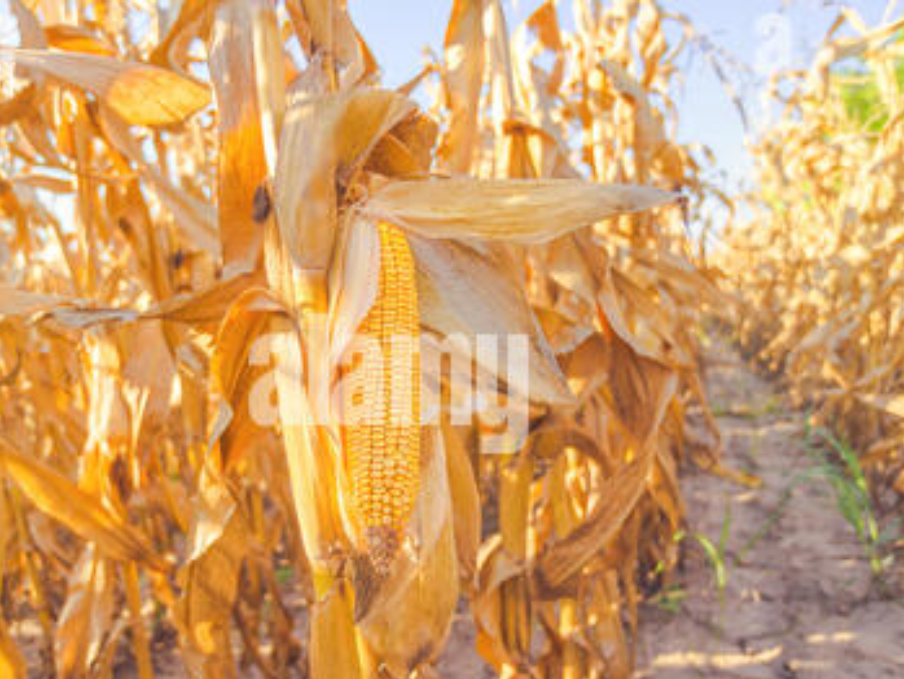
> What is the length of the corn cob at (384, 415) at its widest or tallest, whichever is longer? Report lengths in millimeters. Leave out the unit.
195
> camera to the corn cob at (384, 415) distance pls
Report lengths in millimeters. Leave out the unit.
367
